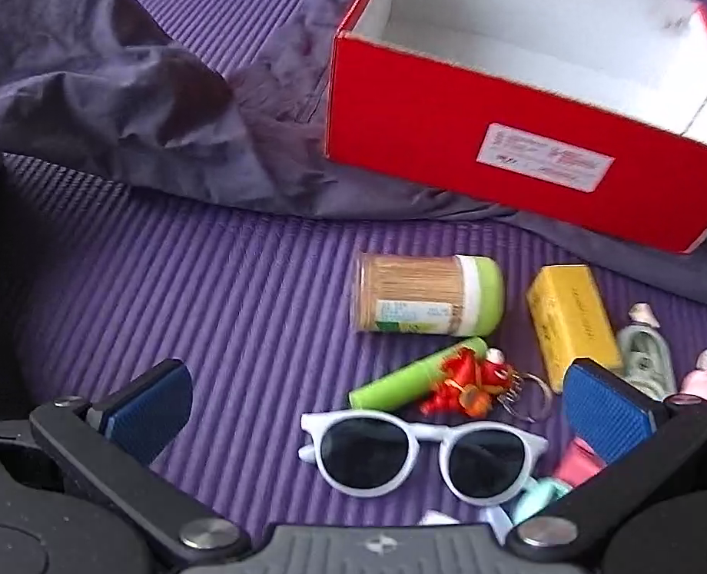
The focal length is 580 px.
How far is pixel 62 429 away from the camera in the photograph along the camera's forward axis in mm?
84

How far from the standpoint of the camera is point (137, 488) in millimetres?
72

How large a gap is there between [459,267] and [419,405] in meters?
0.079

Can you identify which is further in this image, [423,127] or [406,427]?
[423,127]

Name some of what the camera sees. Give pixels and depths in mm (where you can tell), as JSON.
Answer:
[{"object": "red keyring charm", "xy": [470, 379]}, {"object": "green tube", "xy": [409, 376], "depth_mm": 301}, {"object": "yellow box", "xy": [570, 326], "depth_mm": 309}, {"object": "open red shoebox", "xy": [539, 145], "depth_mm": 332}, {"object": "toothpick jar", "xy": [428, 295], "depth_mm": 302}, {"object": "dark blue cloth", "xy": [63, 61], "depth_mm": 323}]

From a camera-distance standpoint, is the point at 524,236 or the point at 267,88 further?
the point at 267,88

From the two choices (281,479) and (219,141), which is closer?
(281,479)

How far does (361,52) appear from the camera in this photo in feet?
1.014

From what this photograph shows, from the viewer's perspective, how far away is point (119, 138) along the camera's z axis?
0.334m

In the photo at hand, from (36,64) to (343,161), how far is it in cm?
22.5

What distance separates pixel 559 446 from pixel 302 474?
5.58 inches

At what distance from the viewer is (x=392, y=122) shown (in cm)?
35.1

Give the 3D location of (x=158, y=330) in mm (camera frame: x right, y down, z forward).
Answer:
(-112, 26, 320)

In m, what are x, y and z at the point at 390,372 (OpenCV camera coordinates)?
(0.020, 0.048, 0.320)

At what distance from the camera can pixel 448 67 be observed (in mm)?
301

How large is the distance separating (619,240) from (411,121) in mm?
177

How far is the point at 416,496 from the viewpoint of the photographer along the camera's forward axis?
280mm

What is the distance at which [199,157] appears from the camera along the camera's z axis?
0.350 m
